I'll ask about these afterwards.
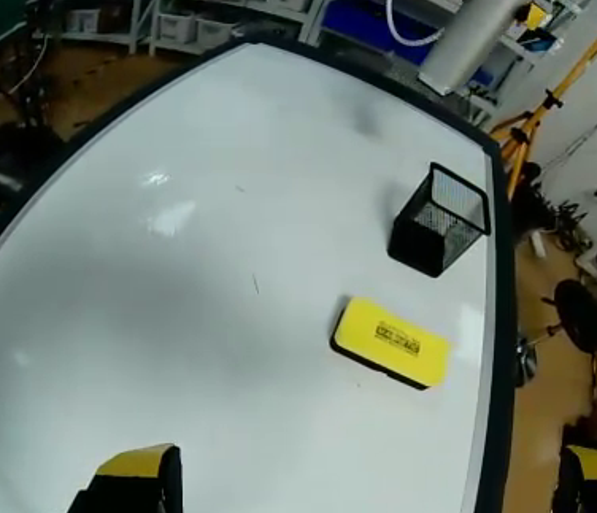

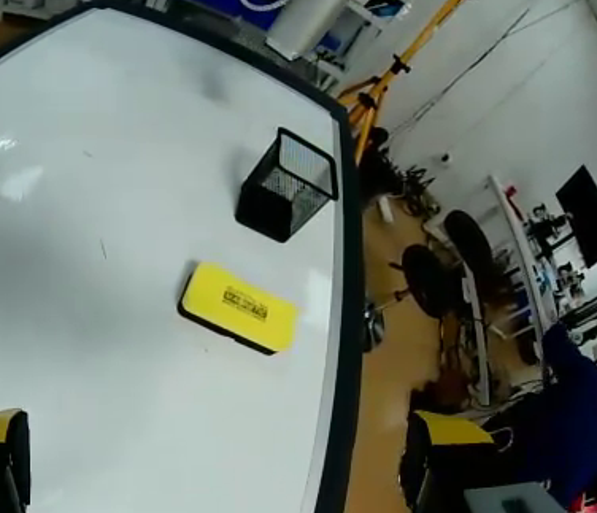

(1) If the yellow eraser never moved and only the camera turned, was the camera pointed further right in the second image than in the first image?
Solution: Yes
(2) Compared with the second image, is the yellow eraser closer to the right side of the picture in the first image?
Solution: Yes
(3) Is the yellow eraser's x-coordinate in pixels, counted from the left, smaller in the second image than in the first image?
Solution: Yes
